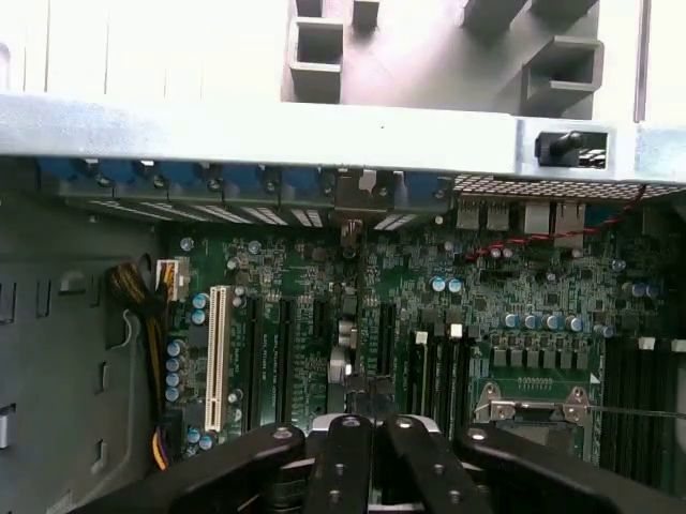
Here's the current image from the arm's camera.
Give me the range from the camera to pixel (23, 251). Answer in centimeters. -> 14.8 cm.
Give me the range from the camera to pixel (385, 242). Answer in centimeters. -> 26.3 cm.
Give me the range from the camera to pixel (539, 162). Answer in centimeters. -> 11.5 cm.
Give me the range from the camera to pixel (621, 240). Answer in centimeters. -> 26.5 cm.
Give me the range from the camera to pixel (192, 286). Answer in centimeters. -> 26.0 cm.
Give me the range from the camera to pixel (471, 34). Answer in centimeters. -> 27.7 cm.
